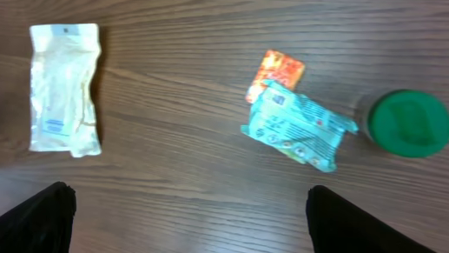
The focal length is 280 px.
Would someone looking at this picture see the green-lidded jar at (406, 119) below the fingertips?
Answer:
No.
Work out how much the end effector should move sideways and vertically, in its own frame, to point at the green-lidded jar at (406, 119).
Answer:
20.3 cm right, 6.3 cm down.
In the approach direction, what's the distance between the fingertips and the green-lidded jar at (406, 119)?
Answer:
Approx. 16.7 cm.
